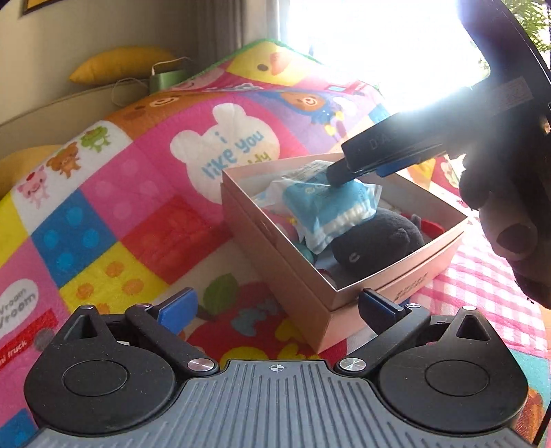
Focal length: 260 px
If I'm looking through this camera, how far away is point (246, 9) in inches? Format: JSON
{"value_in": 19.2}
Does point (392, 350) fall at a range of less than 1.4 in from the camera? Format: JSON
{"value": false}
which is deeper point (208, 340) or point (356, 111)
Format: JSON
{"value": "point (356, 111)"}
how far away is point (174, 154) from the camera in this shot
Measure in inches. Format: JSON
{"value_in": 12.4}
Distance of point (92, 216) from the lens in inches? Format: JSON
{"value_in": 10.1}
How far from the camera would you say point (268, 347) is in inches? Format: JSON
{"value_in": 7.0}
Using depth, how far is point (208, 340) from point (268, 347) in inches? Format: JSON
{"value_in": 1.8}
